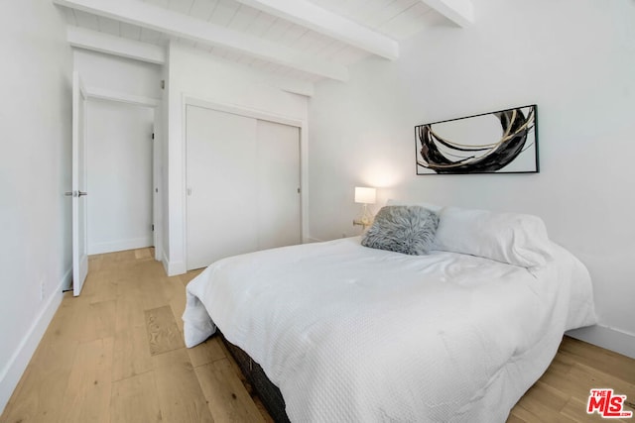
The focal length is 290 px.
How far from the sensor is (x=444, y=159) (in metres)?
2.49

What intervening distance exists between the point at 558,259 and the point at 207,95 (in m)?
3.45

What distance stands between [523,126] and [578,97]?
0.32m

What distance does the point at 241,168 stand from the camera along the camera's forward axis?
3639 millimetres

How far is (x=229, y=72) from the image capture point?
337 centimetres

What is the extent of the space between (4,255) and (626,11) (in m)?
3.59

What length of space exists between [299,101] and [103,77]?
2304mm

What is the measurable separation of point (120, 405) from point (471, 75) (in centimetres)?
311

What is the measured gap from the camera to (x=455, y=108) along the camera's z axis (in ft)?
7.98

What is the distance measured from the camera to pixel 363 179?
3.38 metres

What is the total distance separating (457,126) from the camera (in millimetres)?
2385

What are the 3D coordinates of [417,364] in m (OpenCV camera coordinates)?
(0.30, 0.47, 0.87)

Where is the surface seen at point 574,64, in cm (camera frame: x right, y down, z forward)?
(165, -94, 183)

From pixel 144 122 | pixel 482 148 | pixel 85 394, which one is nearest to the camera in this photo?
pixel 85 394

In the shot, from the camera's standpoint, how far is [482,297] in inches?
47.6

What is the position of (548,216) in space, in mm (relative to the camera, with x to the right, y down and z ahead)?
(1588, 34, 1963)

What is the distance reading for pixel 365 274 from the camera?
147 cm

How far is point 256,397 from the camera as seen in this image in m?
1.37

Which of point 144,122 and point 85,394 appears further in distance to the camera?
point 144,122

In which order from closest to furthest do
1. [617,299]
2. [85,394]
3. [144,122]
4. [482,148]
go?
[85,394] < [617,299] < [482,148] < [144,122]

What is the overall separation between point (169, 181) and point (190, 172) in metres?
0.25

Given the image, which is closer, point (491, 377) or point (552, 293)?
point (491, 377)

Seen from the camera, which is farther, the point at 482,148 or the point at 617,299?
the point at 482,148
